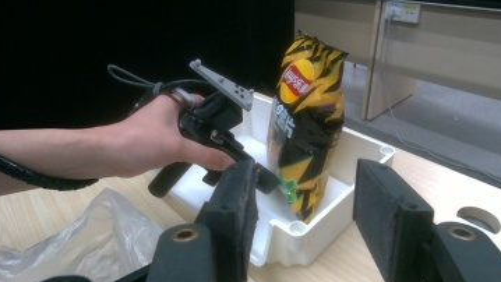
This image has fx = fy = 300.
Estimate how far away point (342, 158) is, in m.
0.441
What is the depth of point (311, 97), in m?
0.322
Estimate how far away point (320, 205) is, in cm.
42.0
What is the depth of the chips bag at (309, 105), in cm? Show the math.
Physical span ≈ 19.2 cm
Edge pixels: (289, 203), (323, 43)
Span in pixels = √((323 − 289)² + (203 − 43)²) = 164 px
Depth = focal length × physical span / span in pixels = 300 × 19.2 / 164 = 35.1 cm
